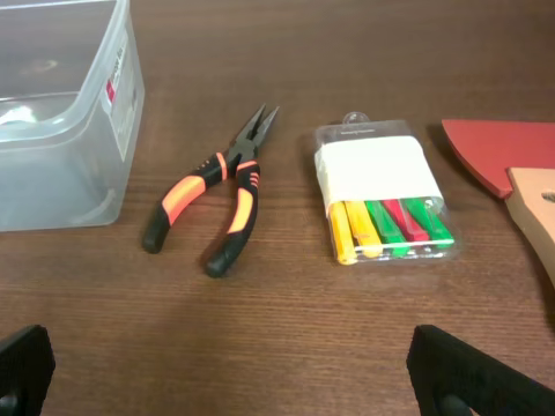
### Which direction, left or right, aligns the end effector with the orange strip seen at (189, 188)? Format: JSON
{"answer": "left"}

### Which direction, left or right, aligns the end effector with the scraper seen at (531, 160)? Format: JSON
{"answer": "right"}

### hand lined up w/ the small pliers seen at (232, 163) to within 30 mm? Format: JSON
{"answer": true}

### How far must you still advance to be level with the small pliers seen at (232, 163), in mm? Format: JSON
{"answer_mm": 196}

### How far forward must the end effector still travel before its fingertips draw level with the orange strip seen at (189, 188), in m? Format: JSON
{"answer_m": 0.170}

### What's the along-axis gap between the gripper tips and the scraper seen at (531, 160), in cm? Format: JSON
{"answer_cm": 17.5}

